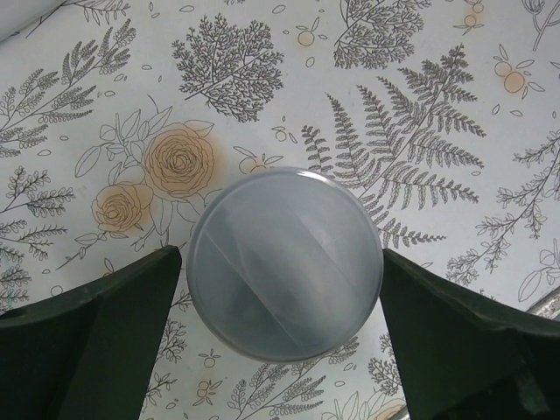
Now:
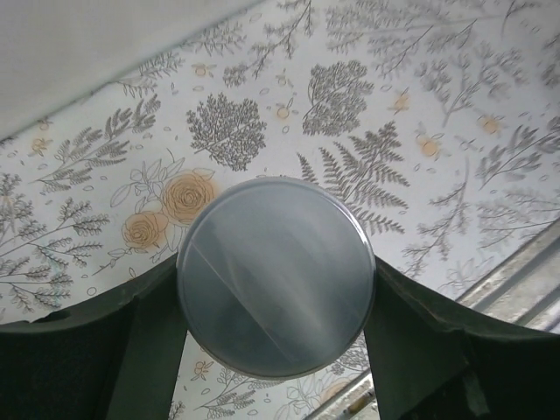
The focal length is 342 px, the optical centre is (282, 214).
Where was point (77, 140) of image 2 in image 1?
[25, 87]
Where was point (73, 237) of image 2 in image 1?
[28, 219]
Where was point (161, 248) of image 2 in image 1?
[146, 230]
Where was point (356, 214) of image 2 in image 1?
[411, 178]
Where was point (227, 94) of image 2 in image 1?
[227, 16]
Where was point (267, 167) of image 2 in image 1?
[286, 115]
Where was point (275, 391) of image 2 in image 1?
[305, 418]
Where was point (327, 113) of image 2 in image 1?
[368, 37]
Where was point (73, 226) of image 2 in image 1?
[28, 204]
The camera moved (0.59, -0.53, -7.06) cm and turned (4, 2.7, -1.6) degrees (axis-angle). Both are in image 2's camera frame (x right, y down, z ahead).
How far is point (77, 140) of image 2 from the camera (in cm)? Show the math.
Match in image 1: (25, 87)
Lens distortion: small
With the camera's turn undone = (25, 87) rotated by (-4, -2.7, 1.6) degrees = (9, 102)
Shift in x = 9 - 77 = -68 px
Pixels from centre = 9 - 282 = -273 px
Depth = (focal length * move right - pixels from centre * move ahead) / shift = (342 * 0.59 - (-273) * (-7.06)) / (-68) = (201.78 - 1927.38) / (-68) = -1725.6 / (-68) = 25.4 cm
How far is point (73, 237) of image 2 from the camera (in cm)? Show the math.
Match in image 1: (28, 219)
Lens distortion: small
With the camera's turn undone = (28, 219) rotated by (-4, -2.7, 1.6) degrees = (1, 236)
Shift in x = 1 - 73 = -72 px
Pixels from centre = 1 - 282 = -281 px
Depth = (focal length * move right - pixels from centre * move ahead) / shift = (342 * 0.59 - (-281) * (-7.06)) / (-72) = (201.78 - 1983.86) / (-72) = -1782.08 / (-72) = 24.8 cm
